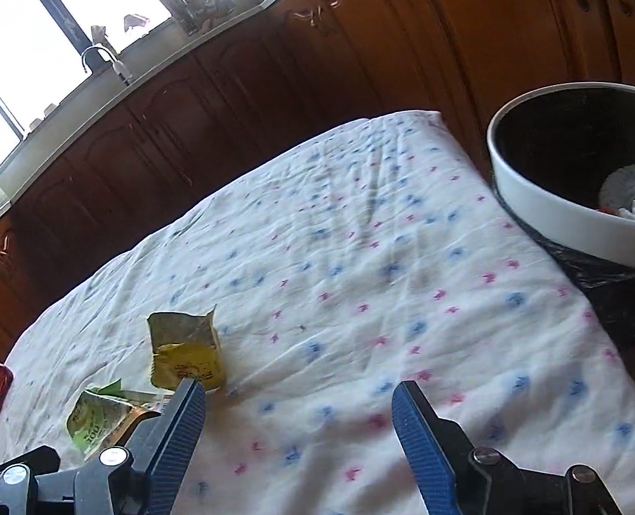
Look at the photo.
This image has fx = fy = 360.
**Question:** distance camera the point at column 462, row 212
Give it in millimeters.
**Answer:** Approx. 221mm.

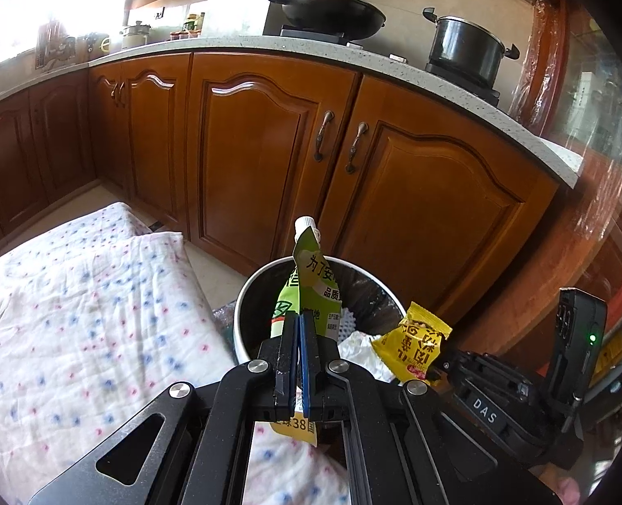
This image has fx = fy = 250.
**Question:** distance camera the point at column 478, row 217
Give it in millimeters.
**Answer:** Approx. 430mm.

